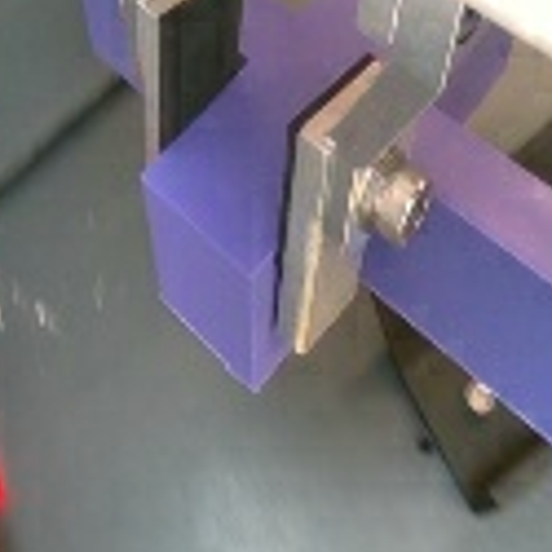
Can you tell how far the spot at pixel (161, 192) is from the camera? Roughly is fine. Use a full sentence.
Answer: Along the camera's viewing axis, the spot at pixel (161, 192) is 145 mm out.
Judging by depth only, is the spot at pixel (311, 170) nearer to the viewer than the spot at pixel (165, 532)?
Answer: yep
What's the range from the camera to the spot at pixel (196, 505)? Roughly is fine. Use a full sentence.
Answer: From where the picture was taken, the spot at pixel (196, 505) is about 316 mm away.
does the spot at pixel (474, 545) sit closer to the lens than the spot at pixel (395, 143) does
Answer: nope
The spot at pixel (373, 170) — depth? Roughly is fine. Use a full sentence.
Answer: The estimated depth of the spot at pixel (373, 170) from the camera is 122 mm.
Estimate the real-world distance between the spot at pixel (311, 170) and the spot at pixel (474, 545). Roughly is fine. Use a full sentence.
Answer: The vector from the spot at pixel (311, 170) to the spot at pixel (474, 545) has a length of 226 mm.
